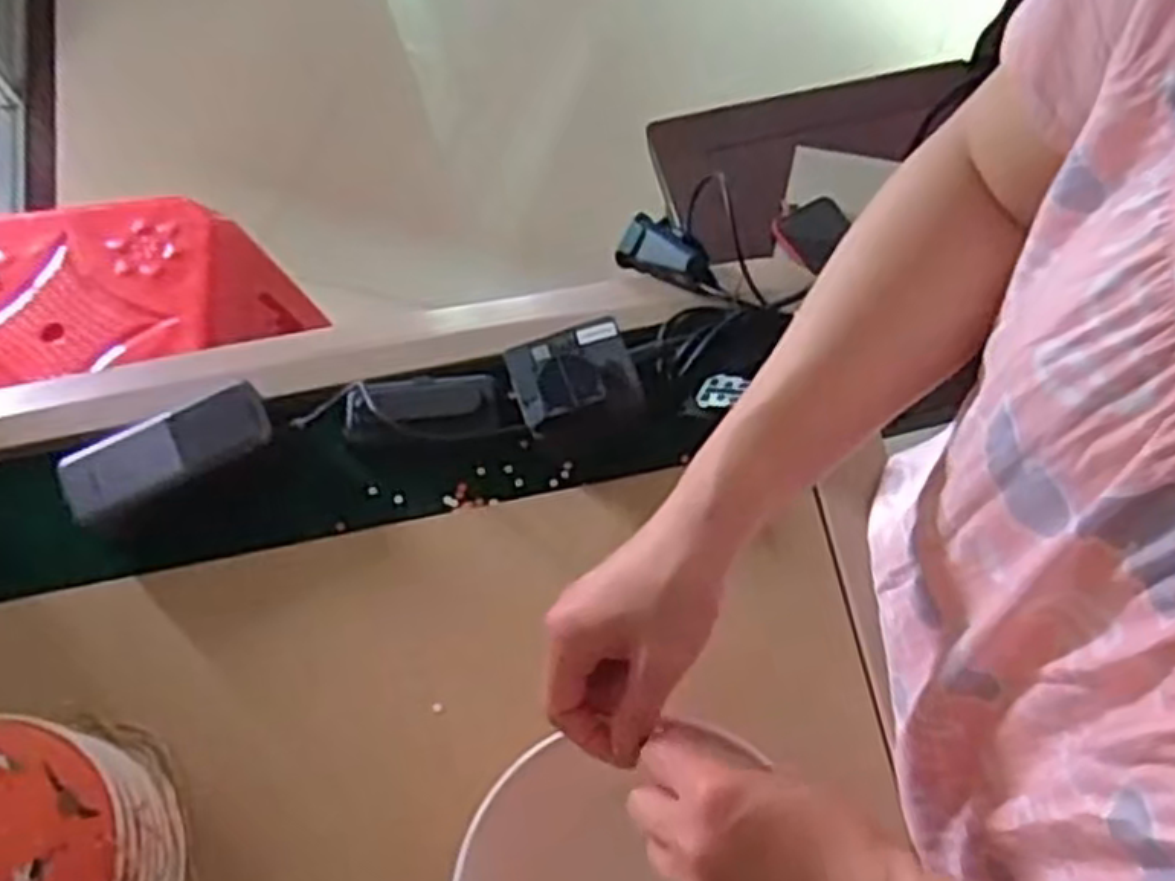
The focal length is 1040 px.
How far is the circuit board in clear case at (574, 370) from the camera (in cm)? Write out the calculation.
Opposite edges: (513, 399), (632, 360)
Real span ≈ 8.2 cm
Span in pixels = √((632 - 513)² + (399 - 360)²) = 125 px
Depth = focal length × real span / span in pixels = 1040 × 8.2 / 125 = 68.2 cm
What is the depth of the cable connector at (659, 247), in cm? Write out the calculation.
Opposite edges: (615, 247), (718, 283)
Real span ≈ 7.6 cm
Span in pixels = √((718 - 615)² + (283 - 247)²) = 109 px
Depth = focal length × real span / span in pixels = 1040 × 7.6 / 109 = 72.5 cm
